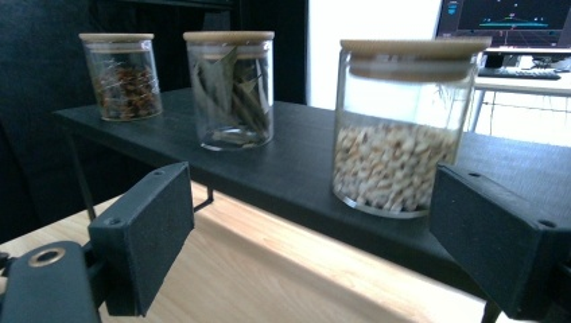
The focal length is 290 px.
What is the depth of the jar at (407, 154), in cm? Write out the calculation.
True size ≈ 7.9 cm
Edge pixels: (403, 216), (415, 40)
Size in pixels = √((415 - 403)² + (216 - 40)²) = 176 px
Distance = focal length × true size / size in pixels = 290 × 7.9 / 176 = 13.0 cm
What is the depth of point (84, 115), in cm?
33.3
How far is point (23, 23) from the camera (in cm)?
94.7
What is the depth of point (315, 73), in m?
1.889
